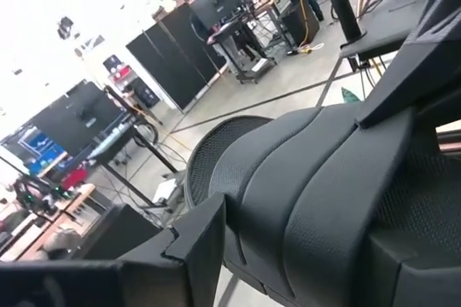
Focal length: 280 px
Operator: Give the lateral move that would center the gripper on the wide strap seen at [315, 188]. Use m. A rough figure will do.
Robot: Looks like 0.01 metres right.
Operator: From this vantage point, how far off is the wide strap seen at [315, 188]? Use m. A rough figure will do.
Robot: Roughly 0.09 metres.
